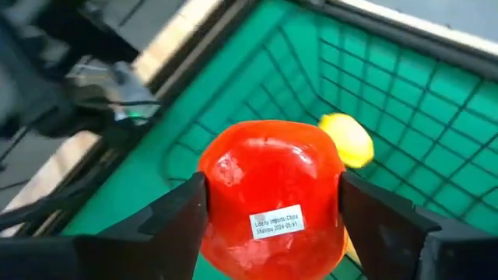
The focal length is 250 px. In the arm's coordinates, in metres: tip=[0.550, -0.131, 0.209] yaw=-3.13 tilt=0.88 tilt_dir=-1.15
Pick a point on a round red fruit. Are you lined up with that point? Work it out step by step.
Round red fruit: pixel (268, 197)
Where the gripper would land, going straight down: (275, 184)
Gap right in the picture ≈ 0.000 m
Gap up in the picture ≈ -0.008 m
Picture right, in the arm's axes = (cos(yaw), sin(yaw)) = (cos(-3.13), sin(-3.13)) = (-1.000, -0.012)
Picture up, in the arm's axes = (-sin(yaw), cos(yaw)) = (0.012, -1.000)
Move = gap right · picture right + gap up · picture up = 0.000 · (-1.000, -0.012) + (-0.008) · (0.012, -1.000) = (0.000, 0.008) m
Target = tip + move = (0.550, -0.131) + (0.000, 0.008) = (0.550, -0.123) m
Distance to move = √(0.000² + 0.008²) = 0.008 m
Lined up (within 0.02 m)? 0.008 < 0.02, so yes
